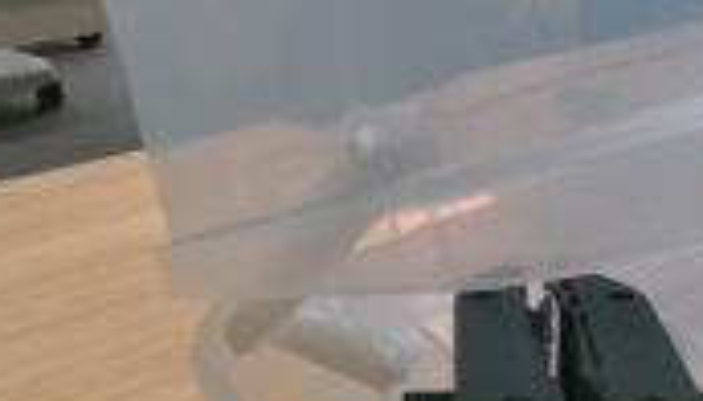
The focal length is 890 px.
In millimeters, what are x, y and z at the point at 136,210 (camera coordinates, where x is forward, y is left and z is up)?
(474, 109, -6)

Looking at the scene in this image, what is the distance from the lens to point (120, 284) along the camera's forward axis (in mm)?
418

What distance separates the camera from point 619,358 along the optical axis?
0.086m

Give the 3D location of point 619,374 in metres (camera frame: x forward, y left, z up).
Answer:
(0.082, -0.026, -0.017)

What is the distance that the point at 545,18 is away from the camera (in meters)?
0.129

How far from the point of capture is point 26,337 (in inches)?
15.20

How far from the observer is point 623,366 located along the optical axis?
0.084 m

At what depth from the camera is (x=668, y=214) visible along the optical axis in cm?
11.5

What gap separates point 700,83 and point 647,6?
1.4 cm

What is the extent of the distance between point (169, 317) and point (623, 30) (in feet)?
1.004

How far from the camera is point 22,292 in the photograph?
41.4cm

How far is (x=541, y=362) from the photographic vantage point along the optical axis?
0.089 meters

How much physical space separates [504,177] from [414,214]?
0.016 meters

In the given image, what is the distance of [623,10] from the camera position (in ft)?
0.415

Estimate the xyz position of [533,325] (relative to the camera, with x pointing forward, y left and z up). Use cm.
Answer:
(10.2, -2.2, -1.5)

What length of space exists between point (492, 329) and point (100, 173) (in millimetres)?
439
